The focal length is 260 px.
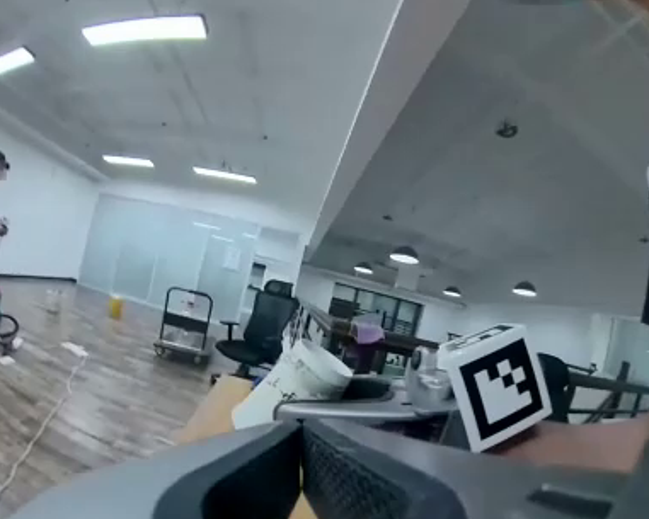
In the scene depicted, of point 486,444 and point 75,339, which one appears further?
point 75,339

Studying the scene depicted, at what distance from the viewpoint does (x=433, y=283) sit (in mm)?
7616

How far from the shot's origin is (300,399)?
0.188 meters

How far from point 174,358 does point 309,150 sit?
13.274ft

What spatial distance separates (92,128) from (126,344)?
5.019 m

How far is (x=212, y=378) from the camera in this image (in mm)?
2214

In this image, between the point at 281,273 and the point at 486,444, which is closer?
the point at 486,444

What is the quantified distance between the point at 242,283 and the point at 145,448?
175.98 inches

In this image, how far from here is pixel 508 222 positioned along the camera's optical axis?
4790 mm

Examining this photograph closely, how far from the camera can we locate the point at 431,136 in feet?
10.980

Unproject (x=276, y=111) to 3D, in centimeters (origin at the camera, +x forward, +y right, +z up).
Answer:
(371.7, -68.7, 232.0)

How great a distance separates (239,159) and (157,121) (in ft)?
5.967

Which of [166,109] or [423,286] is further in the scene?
[423,286]

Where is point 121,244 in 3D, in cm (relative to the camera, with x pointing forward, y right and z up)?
(491.1, -466.0, 47.7)

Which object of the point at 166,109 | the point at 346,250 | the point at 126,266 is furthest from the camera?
the point at 346,250

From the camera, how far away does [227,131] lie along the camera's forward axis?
434.3 cm

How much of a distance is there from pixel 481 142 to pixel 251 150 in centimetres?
396.5

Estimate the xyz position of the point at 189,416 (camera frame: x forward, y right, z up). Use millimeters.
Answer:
(1513, -978, -1149)

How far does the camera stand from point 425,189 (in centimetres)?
460.4

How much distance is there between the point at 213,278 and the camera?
17.244ft

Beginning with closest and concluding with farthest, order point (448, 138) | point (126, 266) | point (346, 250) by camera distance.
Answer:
point (448, 138)
point (126, 266)
point (346, 250)

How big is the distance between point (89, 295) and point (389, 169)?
6.284m

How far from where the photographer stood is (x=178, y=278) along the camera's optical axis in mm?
5091
